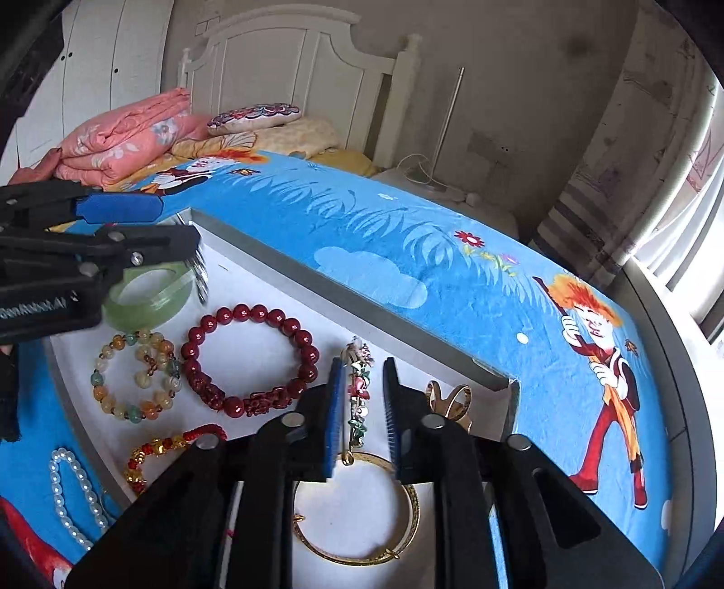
1. Given pixel <388, 222> and pixel <517, 344>, return the one closer to the camera.
pixel <517, 344>
2. Could you estimate how far pixel <316, 145> is from the camera in inches?
about 35.2 in
3. What is the direct line distance between pixel <422, 427> and pixel <195, 123> in inches?
about 55.4 in
4. Report the depth value at pixel <411, 134>. [inches]
about 36.4 in
5. Need the farther of pixel <345, 497> and pixel <422, 427> from the camera.
pixel <345, 497>
